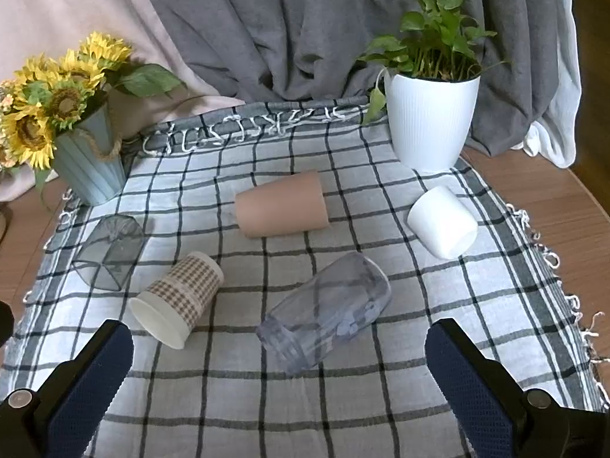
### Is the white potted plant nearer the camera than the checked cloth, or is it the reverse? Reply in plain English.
The checked cloth is closer.

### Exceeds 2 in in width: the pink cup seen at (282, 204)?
Yes

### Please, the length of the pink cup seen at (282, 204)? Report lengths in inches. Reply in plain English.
My estimate is 4.3 in.

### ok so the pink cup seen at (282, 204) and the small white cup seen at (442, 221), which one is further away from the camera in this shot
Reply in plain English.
the pink cup

